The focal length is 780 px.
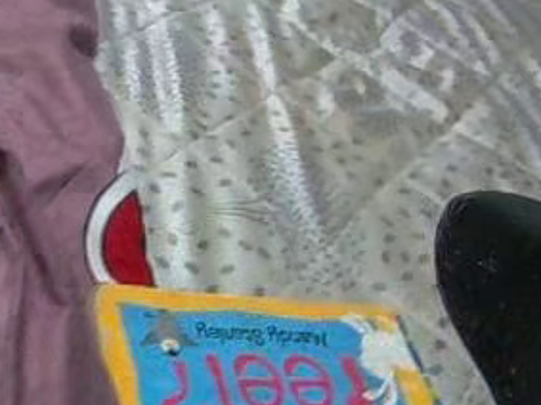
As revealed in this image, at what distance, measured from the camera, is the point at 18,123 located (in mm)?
354

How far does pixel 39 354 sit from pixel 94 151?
0.15 meters

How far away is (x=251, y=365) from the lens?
345mm

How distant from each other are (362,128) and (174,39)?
0.457 ft

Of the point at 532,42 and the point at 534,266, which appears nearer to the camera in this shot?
the point at 534,266

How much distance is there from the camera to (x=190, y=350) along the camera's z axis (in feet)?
1.09

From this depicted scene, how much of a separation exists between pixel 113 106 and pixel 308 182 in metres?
0.12

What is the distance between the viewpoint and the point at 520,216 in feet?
0.30

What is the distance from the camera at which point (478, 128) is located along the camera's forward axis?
584 millimetres

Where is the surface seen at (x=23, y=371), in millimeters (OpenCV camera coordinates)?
(-74, 51, 228)

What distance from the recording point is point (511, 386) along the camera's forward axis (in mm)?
93

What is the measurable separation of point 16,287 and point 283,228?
8.55 inches

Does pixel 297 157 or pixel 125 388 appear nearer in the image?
pixel 125 388

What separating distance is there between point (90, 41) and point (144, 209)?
0.12 meters

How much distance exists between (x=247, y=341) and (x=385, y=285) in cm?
10.8

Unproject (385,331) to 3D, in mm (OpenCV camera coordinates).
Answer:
(55, 63, 400)

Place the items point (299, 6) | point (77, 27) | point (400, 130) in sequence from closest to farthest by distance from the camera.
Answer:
1. point (77, 27)
2. point (400, 130)
3. point (299, 6)

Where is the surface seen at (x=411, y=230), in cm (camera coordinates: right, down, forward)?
(8.1, 1.6, 47.2)

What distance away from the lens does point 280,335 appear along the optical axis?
364mm

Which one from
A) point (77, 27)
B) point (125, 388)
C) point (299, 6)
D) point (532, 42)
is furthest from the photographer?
point (532, 42)

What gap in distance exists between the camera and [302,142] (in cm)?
49.2

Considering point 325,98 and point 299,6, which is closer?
point 325,98

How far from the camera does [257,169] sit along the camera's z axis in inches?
18.01
